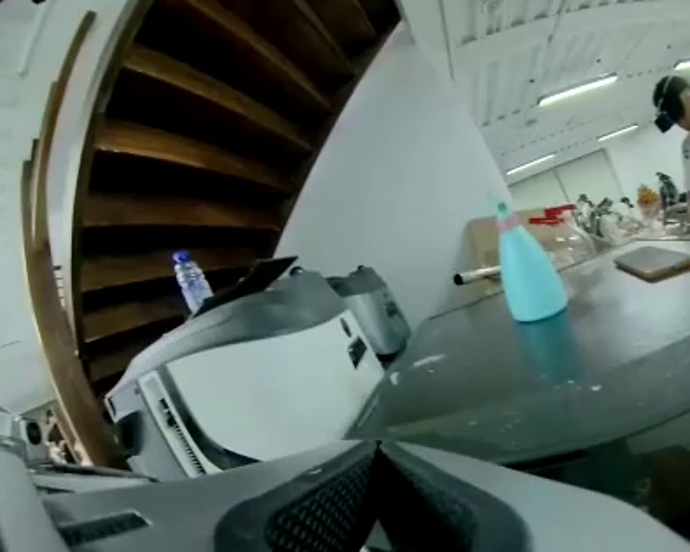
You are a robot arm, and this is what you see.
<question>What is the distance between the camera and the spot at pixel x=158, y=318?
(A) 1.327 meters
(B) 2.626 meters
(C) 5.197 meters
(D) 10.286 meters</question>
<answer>(A) 1.327 meters</answer>
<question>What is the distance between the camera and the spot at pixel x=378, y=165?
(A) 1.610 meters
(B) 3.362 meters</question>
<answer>(A) 1.610 meters</answer>
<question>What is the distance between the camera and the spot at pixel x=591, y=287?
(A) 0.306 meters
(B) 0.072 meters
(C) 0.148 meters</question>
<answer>(A) 0.306 meters</answer>
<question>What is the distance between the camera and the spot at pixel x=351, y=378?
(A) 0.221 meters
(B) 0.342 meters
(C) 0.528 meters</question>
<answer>(C) 0.528 meters</answer>
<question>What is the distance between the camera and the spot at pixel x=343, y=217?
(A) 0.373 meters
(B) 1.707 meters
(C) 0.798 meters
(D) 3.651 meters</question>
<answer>(B) 1.707 meters</answer>
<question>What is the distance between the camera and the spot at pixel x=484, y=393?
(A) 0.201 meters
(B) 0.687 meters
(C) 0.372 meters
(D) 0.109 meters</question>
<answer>(A) 0.201 meters</answer>
